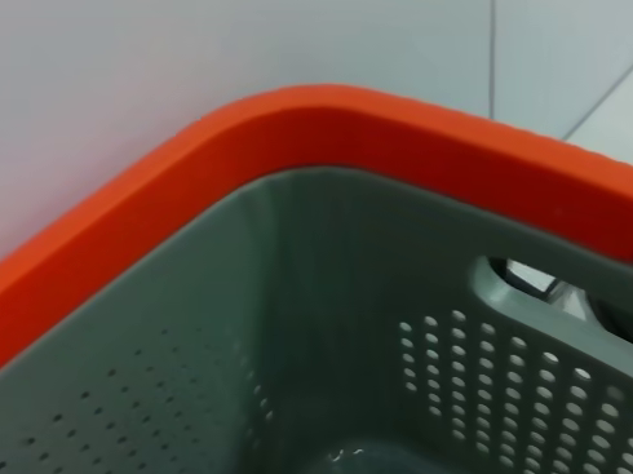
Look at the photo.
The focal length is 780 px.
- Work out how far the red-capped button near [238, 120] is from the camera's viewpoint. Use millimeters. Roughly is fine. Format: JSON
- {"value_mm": null}
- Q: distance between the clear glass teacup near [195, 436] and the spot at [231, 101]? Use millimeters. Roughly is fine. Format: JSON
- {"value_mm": null}
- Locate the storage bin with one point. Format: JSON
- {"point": [381, 380]}
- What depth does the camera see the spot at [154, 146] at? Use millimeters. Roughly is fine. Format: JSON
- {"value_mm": 231}
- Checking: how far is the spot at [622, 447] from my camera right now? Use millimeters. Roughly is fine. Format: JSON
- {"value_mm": 249}
